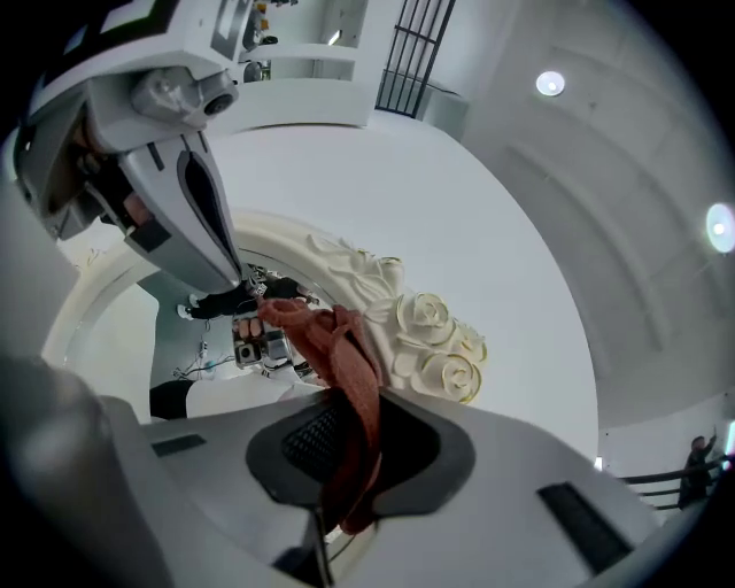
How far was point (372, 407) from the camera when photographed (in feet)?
0.272

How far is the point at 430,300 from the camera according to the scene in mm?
138

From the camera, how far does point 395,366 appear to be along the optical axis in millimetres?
126

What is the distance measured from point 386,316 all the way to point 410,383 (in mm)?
55

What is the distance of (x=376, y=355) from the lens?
13.6 centimetres

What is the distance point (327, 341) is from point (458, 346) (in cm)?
9.5

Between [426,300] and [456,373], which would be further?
[426,300]

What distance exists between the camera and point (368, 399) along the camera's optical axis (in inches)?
3.28

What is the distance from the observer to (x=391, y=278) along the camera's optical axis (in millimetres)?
151

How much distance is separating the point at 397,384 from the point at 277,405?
85 mm

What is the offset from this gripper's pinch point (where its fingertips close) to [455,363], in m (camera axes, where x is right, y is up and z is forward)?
(0.069, 0.006, 0.006)

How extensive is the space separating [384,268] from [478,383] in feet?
0.395

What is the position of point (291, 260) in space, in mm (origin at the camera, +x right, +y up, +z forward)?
(-84, 41, 178)

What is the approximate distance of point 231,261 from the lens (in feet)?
0.318

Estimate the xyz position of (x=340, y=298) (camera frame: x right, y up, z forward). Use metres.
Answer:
(-0.026, -0.001, 0.159)

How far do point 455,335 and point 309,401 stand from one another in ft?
0.358

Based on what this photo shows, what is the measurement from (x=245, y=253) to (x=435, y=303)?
0.736 ft

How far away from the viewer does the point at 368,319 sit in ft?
0.475

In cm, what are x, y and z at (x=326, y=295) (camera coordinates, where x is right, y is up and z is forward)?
(-4.1, 0.2, 17.1)

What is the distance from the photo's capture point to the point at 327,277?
16.3cm

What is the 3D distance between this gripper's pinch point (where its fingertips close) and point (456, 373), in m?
0.068

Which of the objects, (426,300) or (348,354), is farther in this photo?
(426,300)
